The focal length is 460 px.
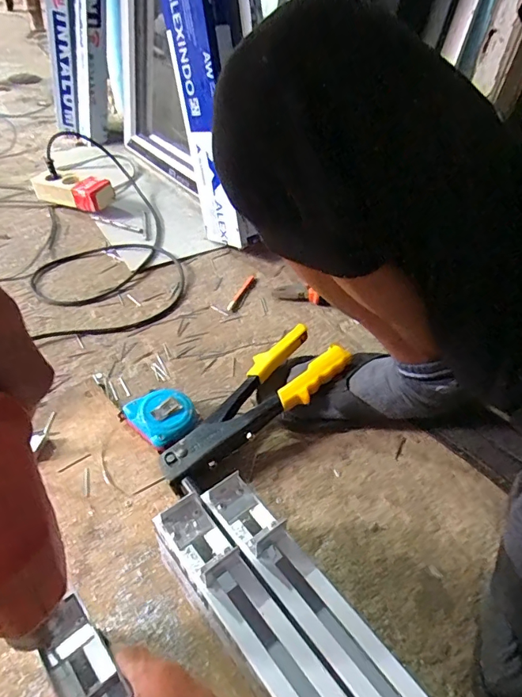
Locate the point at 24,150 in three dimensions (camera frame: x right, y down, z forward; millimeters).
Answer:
(-537, -448, 1043)

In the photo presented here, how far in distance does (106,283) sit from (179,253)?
0.134 metres

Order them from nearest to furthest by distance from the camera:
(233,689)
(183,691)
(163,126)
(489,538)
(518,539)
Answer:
(183,691), (233,689), (518,539), (489,538), (163,126)

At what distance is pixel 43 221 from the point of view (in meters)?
0.834

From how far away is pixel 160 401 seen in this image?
520 mm

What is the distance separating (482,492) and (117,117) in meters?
1.231

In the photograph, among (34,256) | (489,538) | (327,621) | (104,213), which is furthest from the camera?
(104,213)

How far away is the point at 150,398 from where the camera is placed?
1.729ft

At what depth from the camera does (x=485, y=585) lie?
42.5cm

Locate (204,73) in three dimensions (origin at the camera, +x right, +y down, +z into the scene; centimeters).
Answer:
(-8.0, -38.8, 64.8)

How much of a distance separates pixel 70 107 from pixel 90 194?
1.305ft

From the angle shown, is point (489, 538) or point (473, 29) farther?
point (473, 29)

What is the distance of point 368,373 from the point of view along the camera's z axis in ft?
1.710

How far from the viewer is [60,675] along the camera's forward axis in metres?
0.292

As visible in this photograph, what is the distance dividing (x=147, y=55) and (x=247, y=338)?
743 millimetres

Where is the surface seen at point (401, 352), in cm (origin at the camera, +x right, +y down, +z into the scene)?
(13.9, 0.4, 45.3)

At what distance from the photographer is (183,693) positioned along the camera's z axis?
9.90 inches

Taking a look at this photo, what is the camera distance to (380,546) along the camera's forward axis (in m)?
0.448

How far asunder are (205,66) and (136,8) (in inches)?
18.46

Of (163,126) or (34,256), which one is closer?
(34,256)

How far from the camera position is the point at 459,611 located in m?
0.411

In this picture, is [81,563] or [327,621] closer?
[327,621]

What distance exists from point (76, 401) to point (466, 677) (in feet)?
1.544
